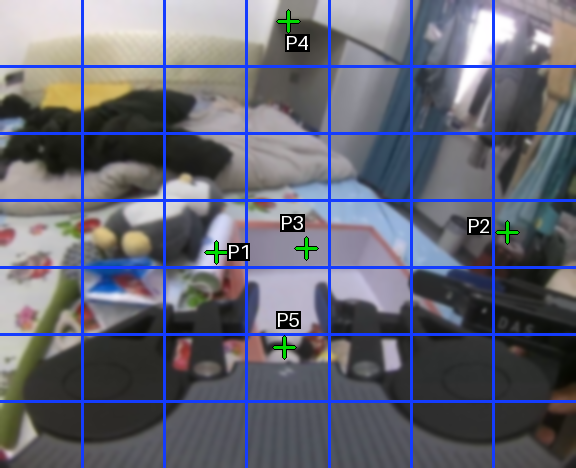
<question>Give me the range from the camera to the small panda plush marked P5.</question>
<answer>1.2 ft</answer>
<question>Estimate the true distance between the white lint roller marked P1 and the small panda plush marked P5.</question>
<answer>0.8 ft</answer>
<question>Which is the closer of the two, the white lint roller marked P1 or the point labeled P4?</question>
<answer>the white lint roller marked P1</answer>
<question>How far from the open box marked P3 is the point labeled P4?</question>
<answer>6.2 ft</answer>
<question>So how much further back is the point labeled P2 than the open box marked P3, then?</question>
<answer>3.5 ft</answer>
